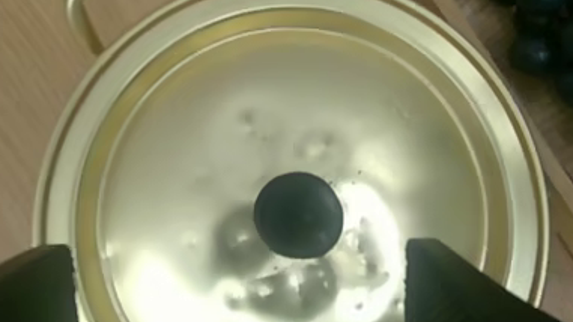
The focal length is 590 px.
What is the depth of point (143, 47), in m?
0.199
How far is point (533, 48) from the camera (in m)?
0.253
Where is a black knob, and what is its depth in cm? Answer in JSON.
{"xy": [300, 217], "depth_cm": 17.0}
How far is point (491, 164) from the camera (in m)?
0.207
